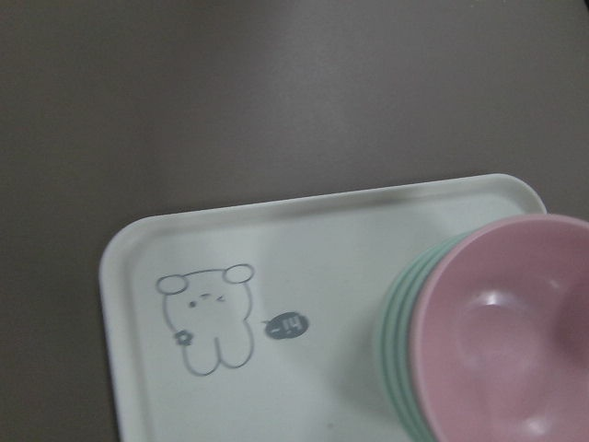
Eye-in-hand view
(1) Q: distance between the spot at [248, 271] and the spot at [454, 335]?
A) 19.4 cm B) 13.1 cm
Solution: B)
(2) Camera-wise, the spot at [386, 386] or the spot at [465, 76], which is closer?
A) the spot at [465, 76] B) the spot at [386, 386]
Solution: B)
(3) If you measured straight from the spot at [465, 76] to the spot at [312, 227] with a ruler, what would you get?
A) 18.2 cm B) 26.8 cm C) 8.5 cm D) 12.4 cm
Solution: A)
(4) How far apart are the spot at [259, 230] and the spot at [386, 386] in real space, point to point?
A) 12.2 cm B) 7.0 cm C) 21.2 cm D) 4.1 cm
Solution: A)
